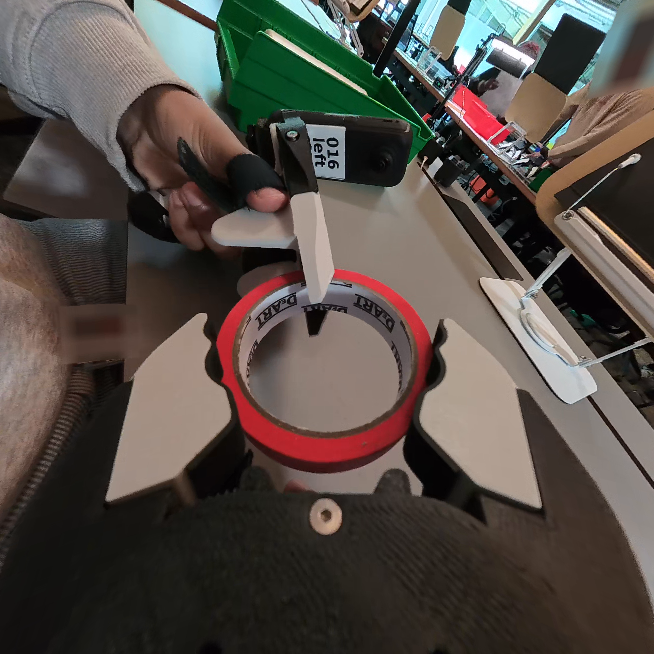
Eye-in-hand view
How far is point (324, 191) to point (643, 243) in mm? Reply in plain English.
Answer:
Approximately 380 mm.
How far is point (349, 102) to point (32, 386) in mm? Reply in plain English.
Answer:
Approximately 421 mm.
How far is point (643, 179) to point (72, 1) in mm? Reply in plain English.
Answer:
Approximately 552 mm.
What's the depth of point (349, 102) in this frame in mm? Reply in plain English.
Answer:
It's about 349 mm away.
